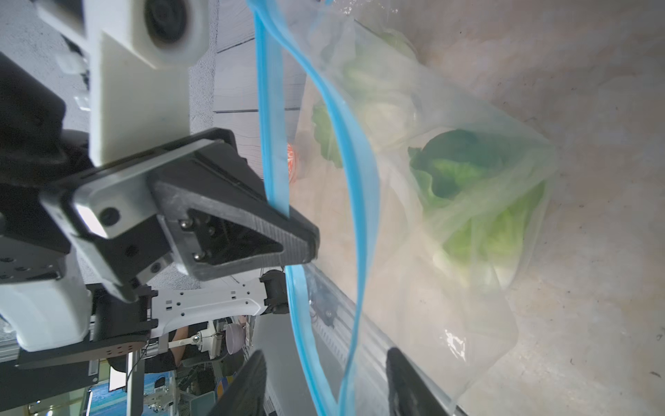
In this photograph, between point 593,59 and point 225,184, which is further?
point 593,59

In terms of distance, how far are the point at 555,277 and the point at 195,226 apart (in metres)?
0.34

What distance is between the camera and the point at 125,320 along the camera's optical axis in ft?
1.13

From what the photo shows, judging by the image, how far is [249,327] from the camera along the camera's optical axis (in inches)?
36.27

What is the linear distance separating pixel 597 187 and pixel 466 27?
0.24 metres

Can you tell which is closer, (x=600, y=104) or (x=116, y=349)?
(x=600, y=104)

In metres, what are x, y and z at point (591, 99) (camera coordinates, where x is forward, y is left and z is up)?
(0.229, -0.259, 0.111)

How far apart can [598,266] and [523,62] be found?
0.721ft

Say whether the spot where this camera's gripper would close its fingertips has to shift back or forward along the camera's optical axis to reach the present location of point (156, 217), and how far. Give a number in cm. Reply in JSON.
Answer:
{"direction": "forward", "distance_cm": 2.4}

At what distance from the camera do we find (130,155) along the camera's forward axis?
0.11 m

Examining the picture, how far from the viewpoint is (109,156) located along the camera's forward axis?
0.10 metres

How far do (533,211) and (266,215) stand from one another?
30.3cm

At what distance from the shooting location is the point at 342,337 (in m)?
0.52

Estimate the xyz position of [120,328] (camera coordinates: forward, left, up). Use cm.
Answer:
(33.9, 30.3, -14.6)

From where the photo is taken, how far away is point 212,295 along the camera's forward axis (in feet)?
1.42

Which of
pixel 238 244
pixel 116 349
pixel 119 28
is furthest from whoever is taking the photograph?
pixel 116 349

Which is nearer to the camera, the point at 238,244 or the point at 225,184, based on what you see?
the point at 225,184

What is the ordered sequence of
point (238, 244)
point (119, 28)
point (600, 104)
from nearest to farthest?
point (119, 28) → point (238, 244) → point (600, 104)

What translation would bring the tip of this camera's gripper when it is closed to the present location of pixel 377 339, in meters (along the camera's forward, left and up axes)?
(0.336, -0.090, -0.155)

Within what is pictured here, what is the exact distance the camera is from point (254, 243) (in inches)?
5.05

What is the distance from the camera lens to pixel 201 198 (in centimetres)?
10.2

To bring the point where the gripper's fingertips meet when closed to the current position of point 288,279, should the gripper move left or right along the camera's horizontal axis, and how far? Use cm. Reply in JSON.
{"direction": "left", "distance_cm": 2.5}

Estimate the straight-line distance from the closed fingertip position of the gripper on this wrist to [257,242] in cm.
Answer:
6.4

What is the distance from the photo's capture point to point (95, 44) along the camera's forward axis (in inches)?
3.35

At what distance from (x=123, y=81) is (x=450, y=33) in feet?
1.32

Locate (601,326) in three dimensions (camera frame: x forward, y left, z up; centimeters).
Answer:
(22.5, -26.6, -9.6)

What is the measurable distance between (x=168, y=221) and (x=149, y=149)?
35mm
